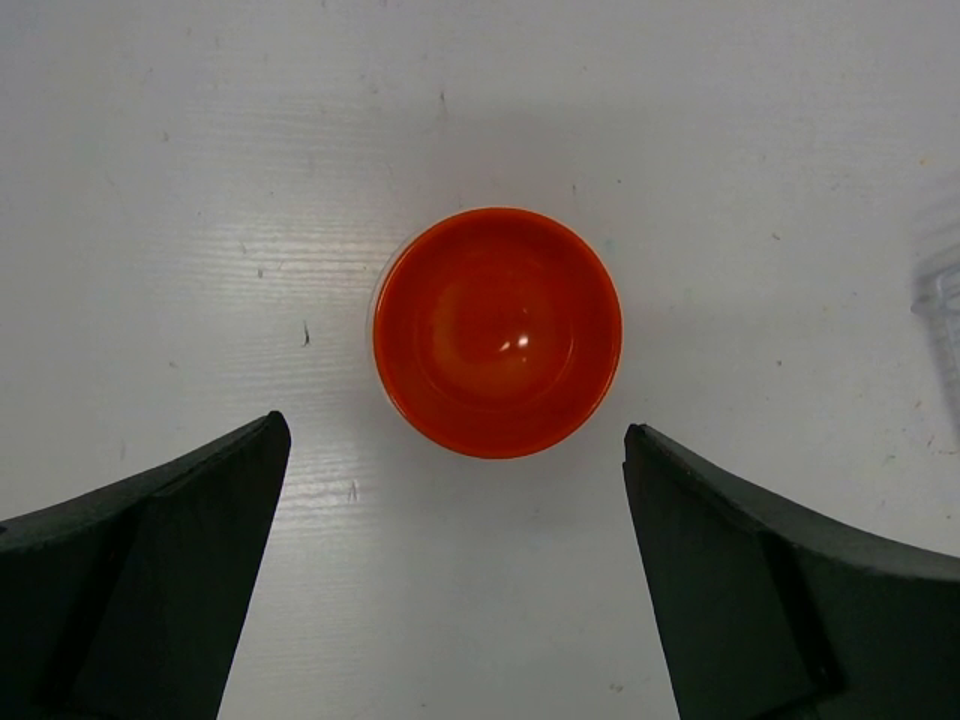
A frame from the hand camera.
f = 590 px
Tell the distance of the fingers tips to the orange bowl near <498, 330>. 15.0 centimeters
